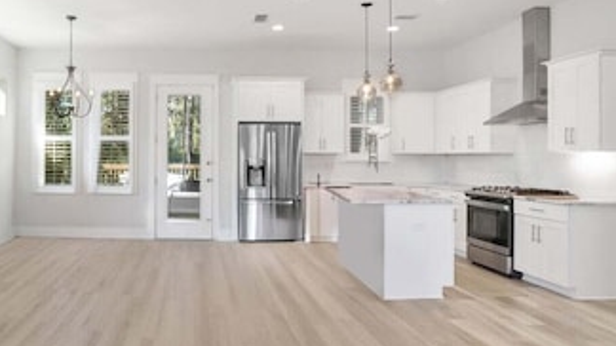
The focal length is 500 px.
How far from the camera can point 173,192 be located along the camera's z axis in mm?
7537

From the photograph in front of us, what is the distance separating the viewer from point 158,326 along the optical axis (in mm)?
3555

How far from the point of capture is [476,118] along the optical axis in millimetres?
7135

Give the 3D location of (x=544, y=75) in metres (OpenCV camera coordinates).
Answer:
(2.54, -1.09, 6.26)

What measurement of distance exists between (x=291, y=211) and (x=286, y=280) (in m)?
2.39

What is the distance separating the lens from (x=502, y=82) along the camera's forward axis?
688 cm

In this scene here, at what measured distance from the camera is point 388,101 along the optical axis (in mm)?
8049

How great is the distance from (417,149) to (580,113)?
283 centimetres

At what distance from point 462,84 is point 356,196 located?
3.59m

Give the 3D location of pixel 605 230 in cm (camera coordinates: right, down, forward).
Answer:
(259, 53, 515)

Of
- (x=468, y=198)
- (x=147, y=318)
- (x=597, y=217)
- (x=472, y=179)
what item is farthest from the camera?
(x=472, y=179)

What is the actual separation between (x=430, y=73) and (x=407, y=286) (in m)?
4.67

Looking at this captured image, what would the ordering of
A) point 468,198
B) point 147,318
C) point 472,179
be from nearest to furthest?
point 147,318
point 468,198
point 472,179

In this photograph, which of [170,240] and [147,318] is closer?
[147,318]

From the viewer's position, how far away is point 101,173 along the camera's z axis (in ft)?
24.0

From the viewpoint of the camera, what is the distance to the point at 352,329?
380 centimetres

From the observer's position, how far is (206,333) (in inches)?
137

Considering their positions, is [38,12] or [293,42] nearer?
[38,12]

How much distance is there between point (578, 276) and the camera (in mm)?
5067

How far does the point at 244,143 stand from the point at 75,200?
9.09 feet

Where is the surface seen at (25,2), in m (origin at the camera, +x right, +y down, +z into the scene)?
(-3.08, -1.86, 5.01)

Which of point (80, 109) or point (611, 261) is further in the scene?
point (80, 109)

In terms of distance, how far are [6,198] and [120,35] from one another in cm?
297
